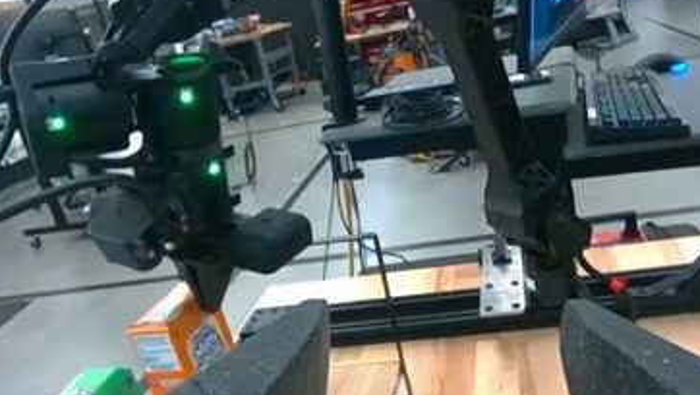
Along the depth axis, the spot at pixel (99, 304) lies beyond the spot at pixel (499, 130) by 264.0 centimeters.
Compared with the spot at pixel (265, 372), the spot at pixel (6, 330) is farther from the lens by 312.7 centimeters.
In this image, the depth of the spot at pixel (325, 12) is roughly 114.7 centimeters.
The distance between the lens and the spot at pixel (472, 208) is 329.9 centimeters.
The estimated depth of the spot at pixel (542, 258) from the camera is 65.9 centimeters.
